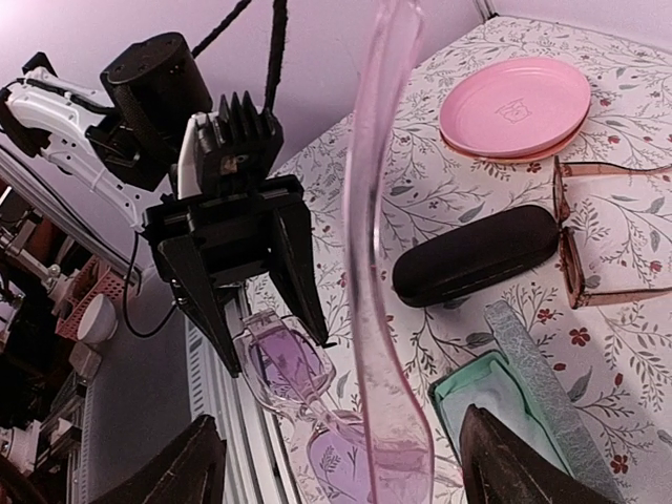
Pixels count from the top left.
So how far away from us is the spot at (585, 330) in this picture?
230 mm
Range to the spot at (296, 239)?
200 mm
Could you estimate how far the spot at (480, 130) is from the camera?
404 mm
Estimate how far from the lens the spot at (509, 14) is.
600 mm
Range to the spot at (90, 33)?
458 mm
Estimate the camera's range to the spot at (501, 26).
572 mm
